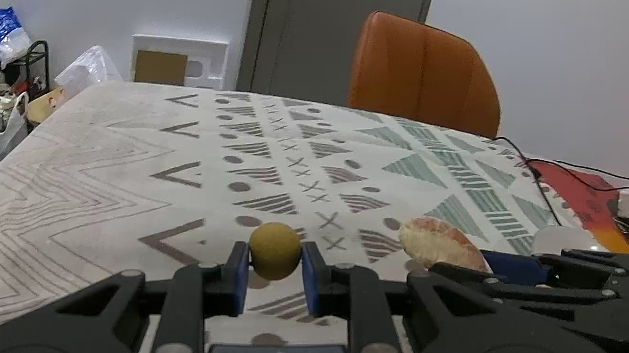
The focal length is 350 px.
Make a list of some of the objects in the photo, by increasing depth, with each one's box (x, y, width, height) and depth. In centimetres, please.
- brown leather chair: [349, 12, 151, 126]; 73.9 cm
- white plastic bag: [55, 46, 67, 53]; 130.5 cm

